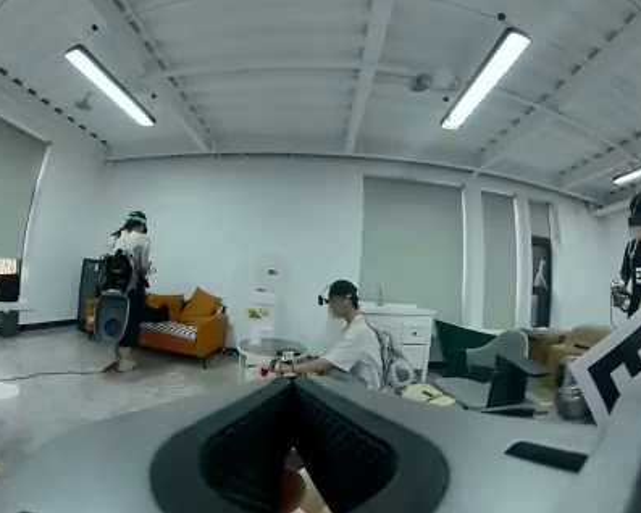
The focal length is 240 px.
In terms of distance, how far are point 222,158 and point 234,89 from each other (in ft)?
3.661

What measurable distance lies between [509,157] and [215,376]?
4314 mm

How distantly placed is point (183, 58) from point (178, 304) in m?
2.546

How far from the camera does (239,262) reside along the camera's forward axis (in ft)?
9.218

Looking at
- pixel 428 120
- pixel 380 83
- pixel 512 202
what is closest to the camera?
pixel 380 83

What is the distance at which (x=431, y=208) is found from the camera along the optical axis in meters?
3.122

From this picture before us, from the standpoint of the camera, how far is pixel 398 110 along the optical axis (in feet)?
7.396

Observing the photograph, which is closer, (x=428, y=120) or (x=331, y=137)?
(x=428, y=120)

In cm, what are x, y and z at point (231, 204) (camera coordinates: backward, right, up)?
(-287.1, -110.5, 66.4)

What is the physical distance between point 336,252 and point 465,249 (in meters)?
1.788

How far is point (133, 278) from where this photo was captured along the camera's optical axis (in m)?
1.659

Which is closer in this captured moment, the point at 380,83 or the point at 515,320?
the point at 380,83

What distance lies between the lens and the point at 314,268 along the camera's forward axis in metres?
2.865

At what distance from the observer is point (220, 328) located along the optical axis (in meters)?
2.550

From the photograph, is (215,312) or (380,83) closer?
(380,83)

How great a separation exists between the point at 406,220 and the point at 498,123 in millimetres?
1570

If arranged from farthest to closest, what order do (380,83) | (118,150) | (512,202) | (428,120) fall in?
(512,202)
(118,150)
(428,120)
(380,83)

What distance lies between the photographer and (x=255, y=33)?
1.370 metres

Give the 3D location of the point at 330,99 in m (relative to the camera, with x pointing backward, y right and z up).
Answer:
(-2.152, 0.123, 1.550)

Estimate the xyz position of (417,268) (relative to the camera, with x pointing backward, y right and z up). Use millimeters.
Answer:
(-3044, 1244, -155)

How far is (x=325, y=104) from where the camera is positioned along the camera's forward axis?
2232 mm

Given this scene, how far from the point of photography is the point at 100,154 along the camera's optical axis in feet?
8.565

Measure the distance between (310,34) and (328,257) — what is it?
221.3 cm
